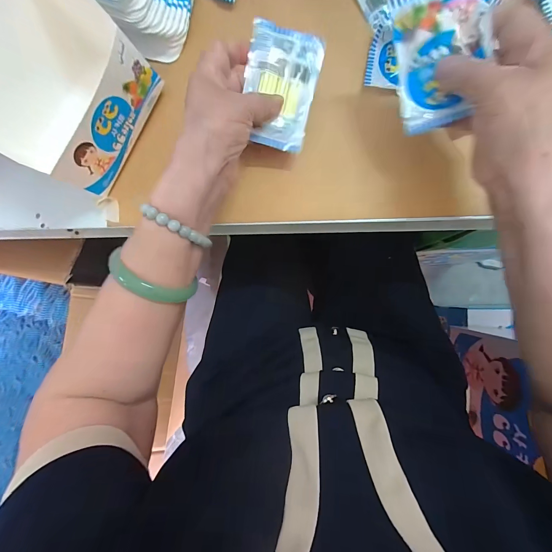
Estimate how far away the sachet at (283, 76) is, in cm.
27.3
